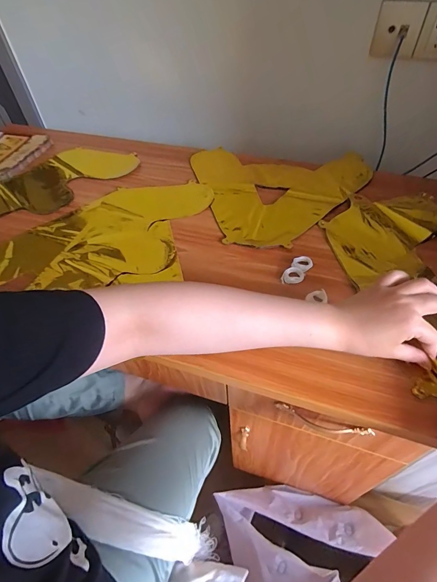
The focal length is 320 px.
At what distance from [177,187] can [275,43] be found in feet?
1.174

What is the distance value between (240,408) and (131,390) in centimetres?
24.2

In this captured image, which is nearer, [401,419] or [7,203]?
[401,419]

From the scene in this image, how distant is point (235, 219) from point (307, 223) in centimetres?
13.3

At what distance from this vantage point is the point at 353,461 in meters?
0.560

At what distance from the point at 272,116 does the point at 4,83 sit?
99.0 centimetres

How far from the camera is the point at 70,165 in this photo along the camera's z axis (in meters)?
0.795

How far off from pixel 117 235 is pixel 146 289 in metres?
0.297

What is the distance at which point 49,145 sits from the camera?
868 millimetres

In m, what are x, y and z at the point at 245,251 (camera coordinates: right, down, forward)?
(0.048, -0.069, 0.552)

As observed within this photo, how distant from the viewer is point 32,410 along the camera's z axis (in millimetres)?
617

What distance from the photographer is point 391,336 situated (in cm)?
36.1

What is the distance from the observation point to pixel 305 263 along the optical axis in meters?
0.523

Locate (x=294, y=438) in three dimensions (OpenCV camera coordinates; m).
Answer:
(0.138, 0.261, 0.576)

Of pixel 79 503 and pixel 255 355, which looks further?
pixel 79 503

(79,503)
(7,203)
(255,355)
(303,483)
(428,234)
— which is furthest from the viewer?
(303,483)

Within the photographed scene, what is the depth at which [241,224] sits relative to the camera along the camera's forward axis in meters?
0.595

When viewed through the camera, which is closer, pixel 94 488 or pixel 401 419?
pixel 401 419

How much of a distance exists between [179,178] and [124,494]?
0.609 meters

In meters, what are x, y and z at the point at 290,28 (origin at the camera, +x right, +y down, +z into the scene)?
(0.147, -0.527, 0.640)

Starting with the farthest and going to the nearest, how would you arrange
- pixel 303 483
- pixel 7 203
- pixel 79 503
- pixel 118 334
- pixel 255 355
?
pixel 303 483, pixel 7 203, pixel 79 503, pixel 255 355, pixel 118 334

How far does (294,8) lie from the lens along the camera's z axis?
597mm

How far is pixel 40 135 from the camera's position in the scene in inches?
34.99
